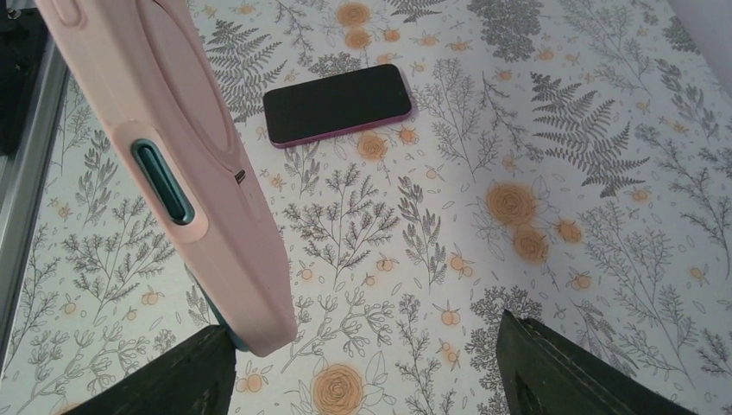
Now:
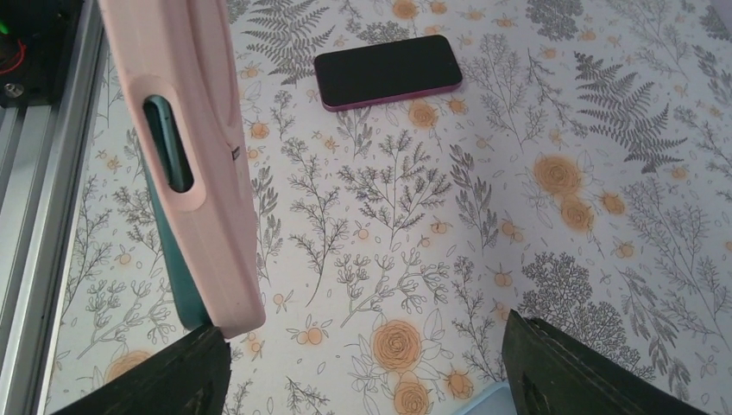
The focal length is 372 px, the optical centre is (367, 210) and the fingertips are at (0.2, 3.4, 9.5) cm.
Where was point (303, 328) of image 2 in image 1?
[243, 375]
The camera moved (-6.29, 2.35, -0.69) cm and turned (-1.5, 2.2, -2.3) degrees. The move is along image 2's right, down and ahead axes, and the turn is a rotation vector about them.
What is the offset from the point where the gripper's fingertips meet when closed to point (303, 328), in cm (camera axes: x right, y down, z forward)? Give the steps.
In image 1: (243, 375)
Lens distortion: small
With the camera's turn undone = (243, 375) rotated by (1.5, -2.2, 2.3) degrees = (222, 360)
Shift in x = 222 - 303 = -81 px
Pixels from centre = 222 - 367 = -145 px
Depth = (focal length * move right - pixels from centre * move ahead) / shift = (372 * (-6.29) - (-145) * (-0.69)) / (-81) = (-2339.88 - 100.05) / (-81) = -2439.93 / (-81) = 30.1 cm
Right of the camera = (x - centre x) * depth / focal length = (303 - 367) * 30.1 / 372 = -5.2 cm
Down from the camera = (y - centre y) * depth / focal length = (328 - 210) * 30.1 / 372 = 9.5 cm
From the fingertips = (right, down, depth) - fingertips = (-5.2, 9.5, 30.1) - (0.2, 3.4, 9.5) = (-5.4, 6.1, 20.6) cm
Is that point where the fingertips would close? no
